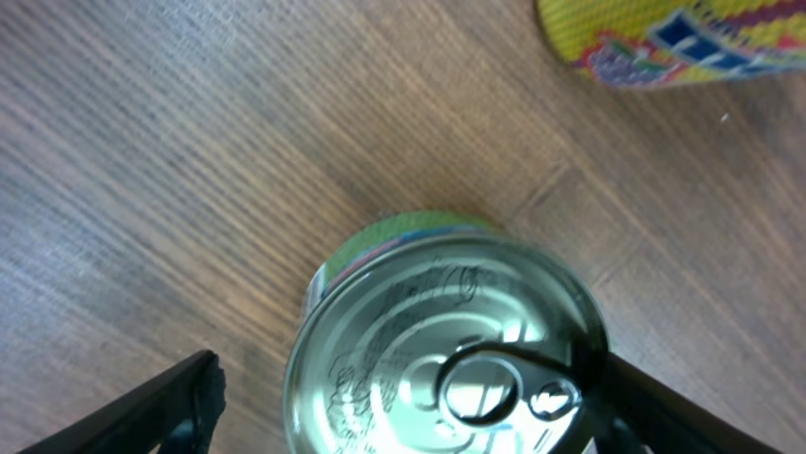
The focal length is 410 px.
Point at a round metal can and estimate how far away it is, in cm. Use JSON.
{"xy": [432, 288], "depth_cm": 8.3}
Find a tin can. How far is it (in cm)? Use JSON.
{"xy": [636, 43], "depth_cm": 8.0}
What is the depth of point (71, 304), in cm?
10.5
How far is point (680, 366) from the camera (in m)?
0.141
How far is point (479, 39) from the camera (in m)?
0.106
